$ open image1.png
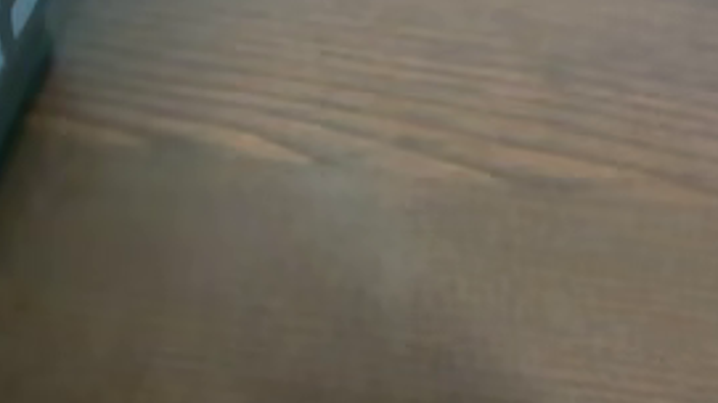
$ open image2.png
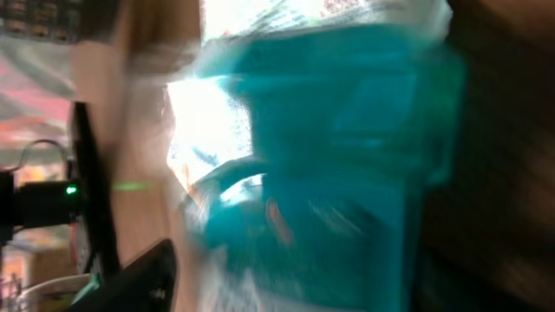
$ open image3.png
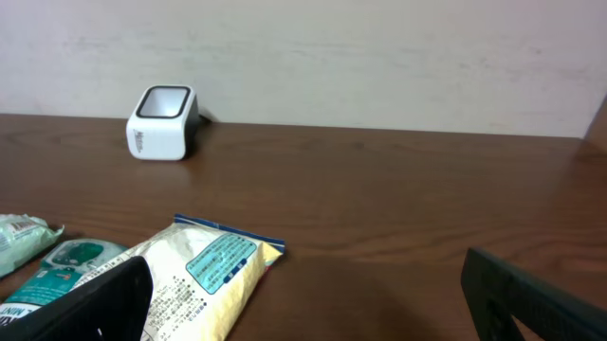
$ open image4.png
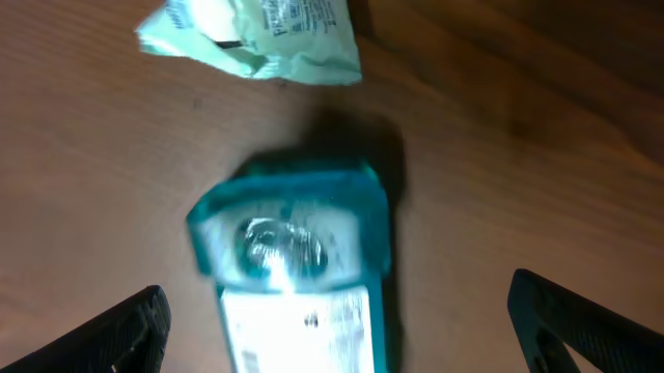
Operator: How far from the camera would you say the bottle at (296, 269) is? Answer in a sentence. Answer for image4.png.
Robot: Its depth is about 113 mm.
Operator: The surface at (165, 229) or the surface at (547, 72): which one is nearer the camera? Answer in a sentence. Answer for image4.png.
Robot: The closer one is the surface at (547, 72).
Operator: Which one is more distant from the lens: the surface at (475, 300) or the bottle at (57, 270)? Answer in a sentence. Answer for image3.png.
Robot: The bottle at (57, 270) is more distant.
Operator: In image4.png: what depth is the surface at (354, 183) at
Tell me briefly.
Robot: Somewhere near 111 mm.
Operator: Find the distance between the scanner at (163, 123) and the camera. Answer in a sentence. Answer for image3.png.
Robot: I'd say 445 mm.
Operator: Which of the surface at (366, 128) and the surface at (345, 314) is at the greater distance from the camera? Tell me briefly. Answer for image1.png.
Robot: Farther: the surface at (366, 128)
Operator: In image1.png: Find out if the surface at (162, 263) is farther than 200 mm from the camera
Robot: yes
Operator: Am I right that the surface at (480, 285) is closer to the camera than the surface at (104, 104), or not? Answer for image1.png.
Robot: yes
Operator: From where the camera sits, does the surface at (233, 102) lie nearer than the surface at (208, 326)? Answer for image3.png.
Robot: no
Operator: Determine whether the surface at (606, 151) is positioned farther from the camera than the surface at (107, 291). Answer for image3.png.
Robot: yes
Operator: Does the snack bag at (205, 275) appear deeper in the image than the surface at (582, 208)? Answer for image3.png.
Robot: no
